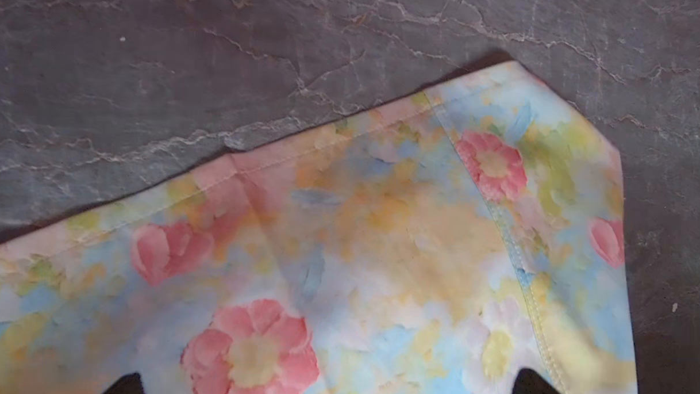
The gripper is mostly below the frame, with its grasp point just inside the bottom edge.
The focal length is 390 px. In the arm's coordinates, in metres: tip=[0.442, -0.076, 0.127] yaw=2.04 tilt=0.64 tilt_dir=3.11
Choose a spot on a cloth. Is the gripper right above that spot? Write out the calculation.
Cloth: at (329, 291)
Where the gripper would land: (267, 312)
Offset right in the image ≈ 0.028 m
Offset up in the image ≈ 0.007 m
Image right, in the arm's axes = (cos(yaw), sin(yaw)) = (cos(2.04), sin(2.04)) = (-0.452, 0.892)
Image up, in the arm's axes = (-sin(yaw), cos(yaw)) = (-0.892, -0.452)
Move = offset right × image right + offset up × image up = 0.028 × (-0.452, 0.892) + 0.007 × (-0.892, -0.452) = (-0.019, 0.022) m
Target = tip + move = (0.442, -0.076) + (-0.019, 0.022) = (0.423, -0.054) m
Length of the move = √((-0.019)² + 0.022²) = 0.029 m
Lined up (within 0.02 m)? 0.029 ≥ 0.02, so no
